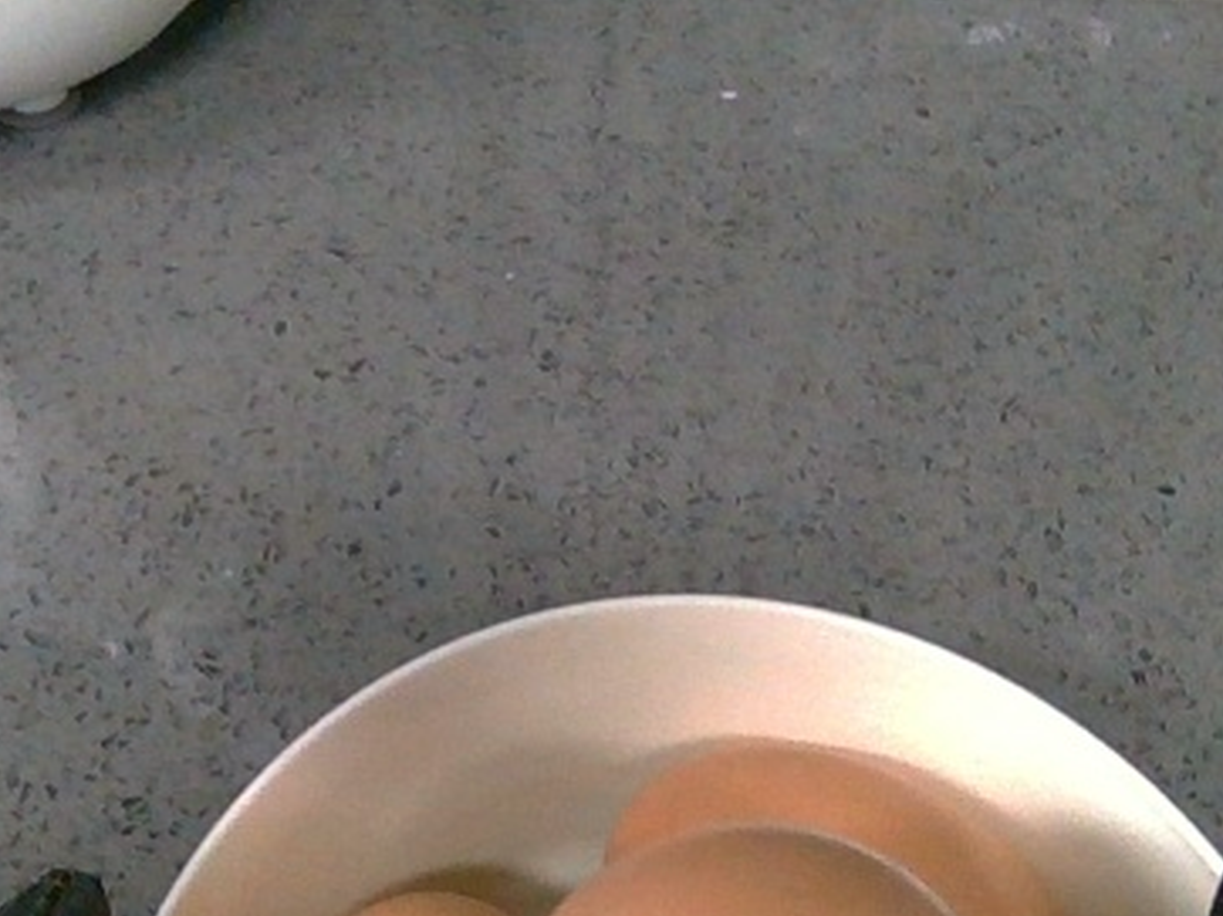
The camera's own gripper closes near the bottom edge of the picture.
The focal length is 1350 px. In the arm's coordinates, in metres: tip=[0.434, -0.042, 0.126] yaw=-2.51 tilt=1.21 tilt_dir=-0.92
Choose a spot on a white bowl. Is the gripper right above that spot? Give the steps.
White bowl: at (481, 768)
Where the gripper would land: (632, 910)
Gap right in the image ~ -0.015 m
Gap up in the image ~ 0.038 m
Image right, in the arm's axes = (cos(yaw), sin(yaw)) = (cos(-2.51), sin(-2.51)) = (-0.807, -0.590)
Image up, in the arm's axes = (-sin(yaw), cos(yaw)) = (0.590, -0.807)
Move = gap right * image right + gap up * image up = -0.015 * (-0.807, -0.590) + 0.038 * (0.590, -0.807) = (0.035, -0.022) m
New position = tip + move = (0.434, -0.042) + (0.035, -0.022) = (0.469, -0.064) m
Distance to move = sqrt(0.035**2 + (-0.022)**2) = 0.041 m
Lined up (within 0.02 m)? 0.041 >= 0.02, so no
